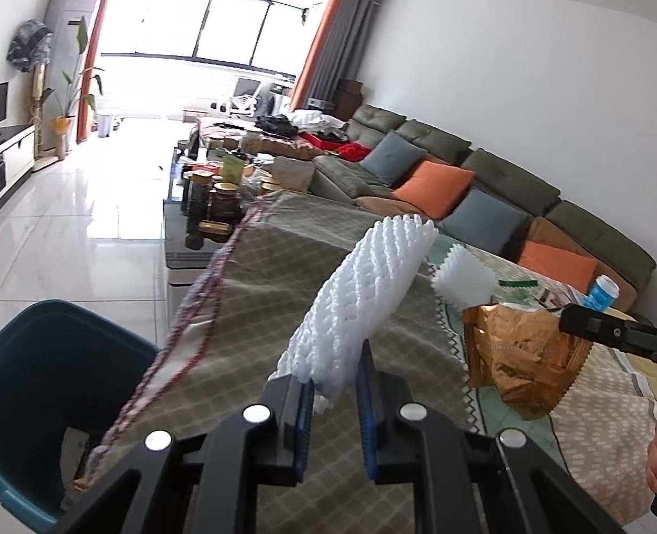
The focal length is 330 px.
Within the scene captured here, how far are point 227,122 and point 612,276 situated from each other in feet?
9.75

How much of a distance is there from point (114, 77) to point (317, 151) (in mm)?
3428

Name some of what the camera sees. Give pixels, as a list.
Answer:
- teal bin (19, 393)
- white foam net sleeve (363, 298)

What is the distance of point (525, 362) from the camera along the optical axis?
0.17 m

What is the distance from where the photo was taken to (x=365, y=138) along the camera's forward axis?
2684 millimetres

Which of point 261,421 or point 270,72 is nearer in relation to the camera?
point 261,421

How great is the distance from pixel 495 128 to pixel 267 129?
1.84 metres

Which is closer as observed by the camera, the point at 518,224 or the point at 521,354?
the point at 521,354

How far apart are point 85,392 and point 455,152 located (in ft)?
7.67

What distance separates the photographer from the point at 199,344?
0.647 feet

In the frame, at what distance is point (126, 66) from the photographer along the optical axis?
320.4 centimetres

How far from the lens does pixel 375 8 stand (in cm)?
301.2

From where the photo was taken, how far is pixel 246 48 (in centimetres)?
393.2

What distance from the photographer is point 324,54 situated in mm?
3155

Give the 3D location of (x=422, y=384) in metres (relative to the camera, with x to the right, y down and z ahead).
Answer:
(0.070, 0.088, 0.227)

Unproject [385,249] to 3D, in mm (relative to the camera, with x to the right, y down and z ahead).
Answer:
(26, -8, 144)

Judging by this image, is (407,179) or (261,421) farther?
(407,179)

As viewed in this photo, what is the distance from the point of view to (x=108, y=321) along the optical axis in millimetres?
254
